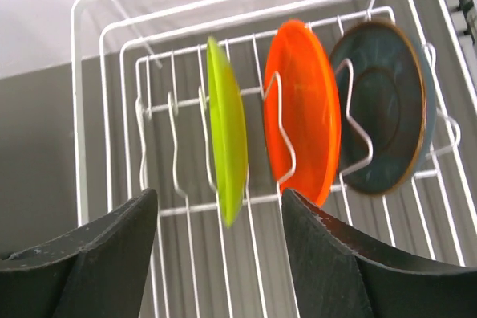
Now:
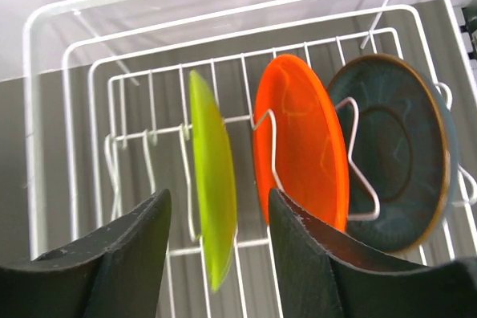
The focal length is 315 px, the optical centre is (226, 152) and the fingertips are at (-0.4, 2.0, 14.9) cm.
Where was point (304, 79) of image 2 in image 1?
[307, 45]
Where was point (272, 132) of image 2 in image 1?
[279, 93]
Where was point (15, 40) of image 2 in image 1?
[58, 26]
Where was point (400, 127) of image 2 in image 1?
[392, 84]
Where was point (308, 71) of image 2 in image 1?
[310, 37]
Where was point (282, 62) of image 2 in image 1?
[288, 29]
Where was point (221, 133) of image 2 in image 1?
[236, 98]
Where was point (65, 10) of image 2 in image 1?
out of view
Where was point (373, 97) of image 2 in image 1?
[369, 61]
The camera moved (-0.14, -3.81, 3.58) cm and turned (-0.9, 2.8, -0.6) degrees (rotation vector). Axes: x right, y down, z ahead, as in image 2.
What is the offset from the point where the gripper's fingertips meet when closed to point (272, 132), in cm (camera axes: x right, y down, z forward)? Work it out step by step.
Match in image 1: (279, 93)
Lens distortion: small
Corrected for the turn = (279, 93) rotated by (0.9, -2.8, 0.6) degrees = (264, 89)
Parallax in y = 89 − 132 = -43 px
Pixels from centre = 89 − 152 = -63 px
Depth = (focal length × move down − pixels from centre × move ahead) ÷ parallax = (315 × (-3.81) − (-63) × 3.58) ÷ (-43) = (-1200.15 − (-225.54)) ÷ (-43) = -974.61 ÷ (-43) = 22.7 cm
Right of the camera = (x − centre x) × depth ÷ focal length = (272 − 226) × 22.7 ÷ 315 = 3.3 cm
Down from the camera = (y − centre y) × depth ÷ focal length = (132 − 152) × 22.7 ÷ 315 = -1.4 cm
From the fingertips = (right, down, depth) − fingertips = (3.3, -1.4, 22.7) − (-0.4, 2.0, 14.9) = (3.7, -3.4, 7.8) cm
Between the fingers? no
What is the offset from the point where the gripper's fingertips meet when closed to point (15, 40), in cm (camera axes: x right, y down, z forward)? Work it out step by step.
Match in image 1: (58, 26)
Lens distortion: small
Corrected for the turn = (58, 26) rotated by (0.9, -2.8, 0.6) degrees = (38, 15)
Parallax in y = 15 − 40 = -25 px
Pixels from centre = 15 − 152 = -137 px
Depth = (focal length × move down − pixels from centre × move ahead) ÷ parallax = (315 × (-3.81) − (-137) × 3.58) ÷ (-25) = (-1200.15 − (-490.46)) ÷ (-25) = -709.69 ÷ (-25) = 28.4 cm
Right of the camera ≈ -19.3 cm
Down from the camera ≈ -10.3 cm
From the fingertips = (right, down, depth) − fingertips = (-19.3, -10.3, 28.4) − (-0.4, 2.0, 14.9) = (-18.9, -12.3, 13.5) cm
Between the fingers? no
